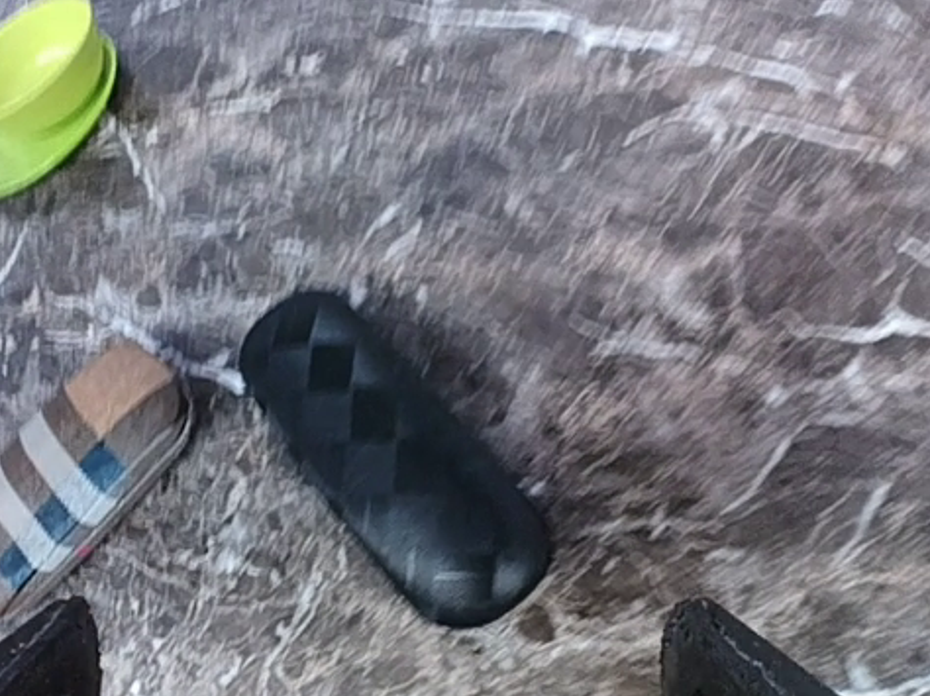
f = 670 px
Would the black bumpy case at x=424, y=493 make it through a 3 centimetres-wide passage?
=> no
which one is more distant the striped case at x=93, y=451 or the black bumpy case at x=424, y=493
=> the striped case
